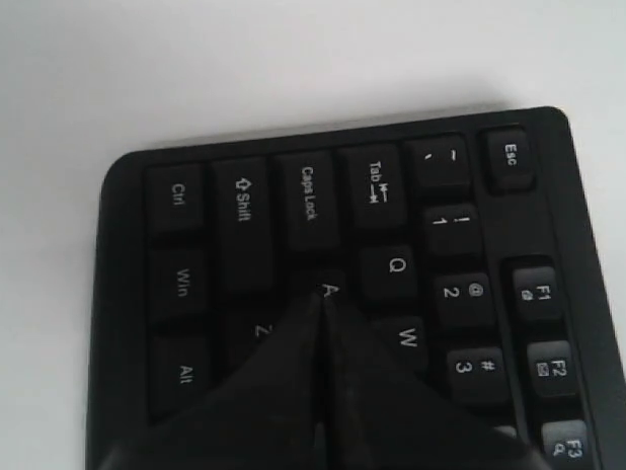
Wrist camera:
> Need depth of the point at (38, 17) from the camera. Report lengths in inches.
Around 6.8in.
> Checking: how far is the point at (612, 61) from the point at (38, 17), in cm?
Around 19.6cm.
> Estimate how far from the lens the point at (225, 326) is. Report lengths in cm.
Around 13.6cm.
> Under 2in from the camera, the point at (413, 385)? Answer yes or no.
No.
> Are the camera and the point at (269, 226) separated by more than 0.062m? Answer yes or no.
Yes.
